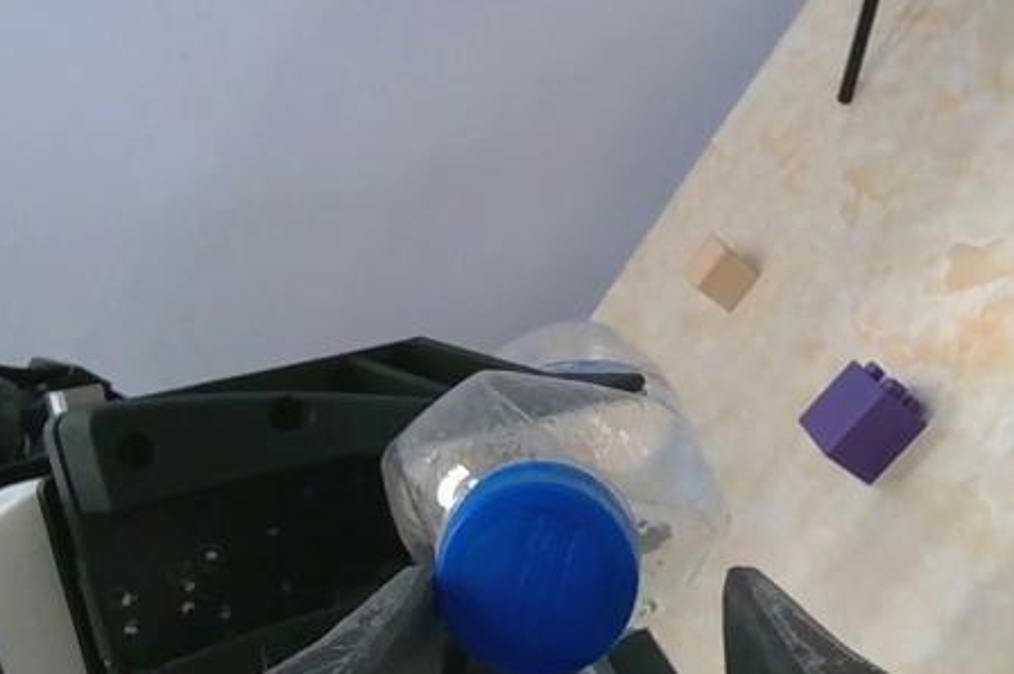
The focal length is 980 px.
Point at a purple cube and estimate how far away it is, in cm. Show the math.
Location: (861, 419)
Edges: (830, 457), (898, 382)
Size in pixels = sqrt((898 - 830)**2 + (457 - 382)**2) = 101 px
True size ~ 4.5 cm
Depth = focal length * true size / size in pixels = 980 * 4.5 / 101 = 43.7 cm
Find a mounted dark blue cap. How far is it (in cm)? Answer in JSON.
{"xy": [542, 568], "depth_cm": 14.0}
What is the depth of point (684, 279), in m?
0.669
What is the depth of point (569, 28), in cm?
72.3
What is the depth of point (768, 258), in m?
0.597
